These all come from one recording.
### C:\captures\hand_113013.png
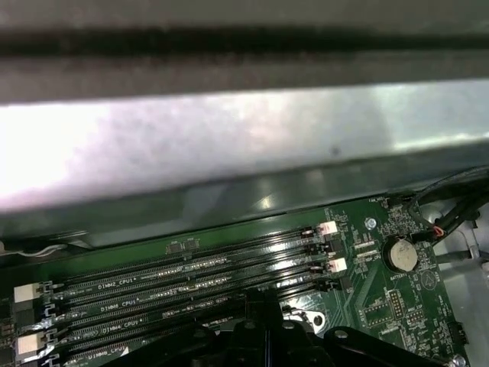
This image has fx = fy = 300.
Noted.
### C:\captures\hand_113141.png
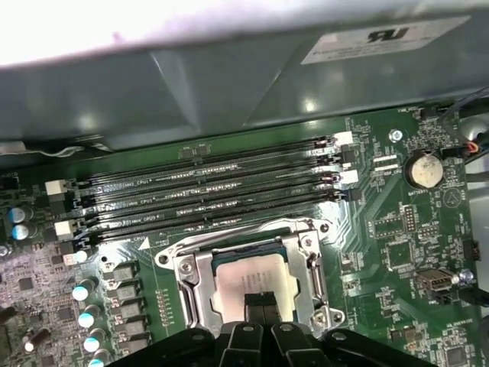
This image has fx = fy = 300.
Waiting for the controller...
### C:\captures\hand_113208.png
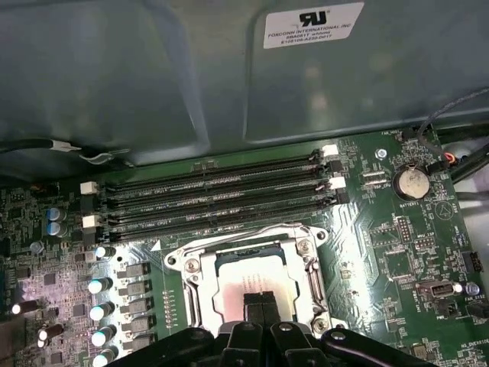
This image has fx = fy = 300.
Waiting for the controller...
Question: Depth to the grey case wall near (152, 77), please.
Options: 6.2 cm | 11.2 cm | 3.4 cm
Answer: 11.2 cm

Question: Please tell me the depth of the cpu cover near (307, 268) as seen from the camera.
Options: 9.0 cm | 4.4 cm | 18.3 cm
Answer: 18.3 cm

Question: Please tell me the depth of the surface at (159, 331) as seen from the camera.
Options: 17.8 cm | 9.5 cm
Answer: 17.8 cm

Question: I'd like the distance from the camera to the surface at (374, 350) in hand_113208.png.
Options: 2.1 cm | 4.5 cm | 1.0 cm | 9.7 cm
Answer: 9.7 cm

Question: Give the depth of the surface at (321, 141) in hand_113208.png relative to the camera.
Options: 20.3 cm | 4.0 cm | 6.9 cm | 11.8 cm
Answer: 20.3 cm

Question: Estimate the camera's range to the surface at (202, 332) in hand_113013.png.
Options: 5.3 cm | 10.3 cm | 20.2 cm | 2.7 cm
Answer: 10.3 cm

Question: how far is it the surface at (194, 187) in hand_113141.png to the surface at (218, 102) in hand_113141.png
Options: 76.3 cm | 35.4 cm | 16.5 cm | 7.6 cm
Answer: 7.6 cm

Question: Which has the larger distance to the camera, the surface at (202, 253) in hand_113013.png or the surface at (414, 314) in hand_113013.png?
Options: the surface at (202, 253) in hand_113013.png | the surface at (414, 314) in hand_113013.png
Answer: the surface at (414, 314) in hand_113013.png

